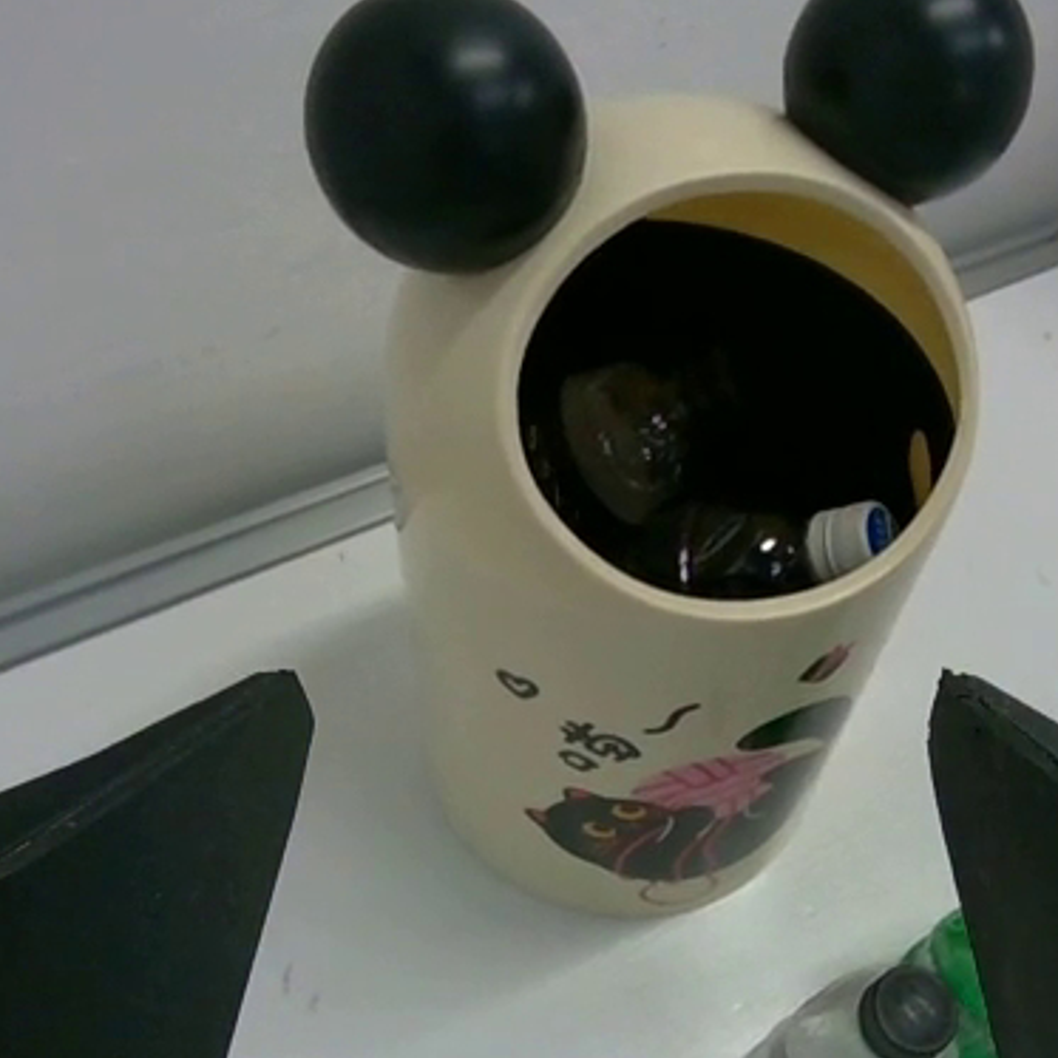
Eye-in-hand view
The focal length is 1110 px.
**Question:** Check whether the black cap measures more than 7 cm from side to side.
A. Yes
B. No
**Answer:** B

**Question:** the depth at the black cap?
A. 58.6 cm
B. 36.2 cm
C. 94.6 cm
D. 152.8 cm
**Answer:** B

